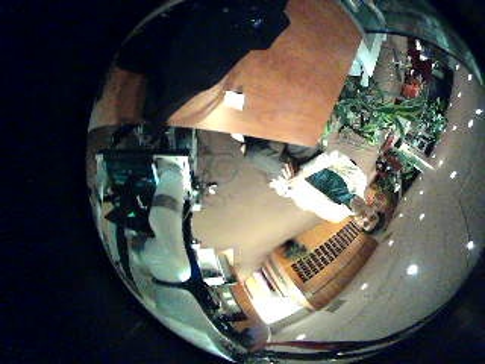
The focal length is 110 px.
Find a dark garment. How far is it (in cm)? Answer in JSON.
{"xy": [326, 179], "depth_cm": 82.7}
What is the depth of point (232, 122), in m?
0.270
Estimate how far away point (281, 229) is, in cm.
275.1
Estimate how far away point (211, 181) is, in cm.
108.5
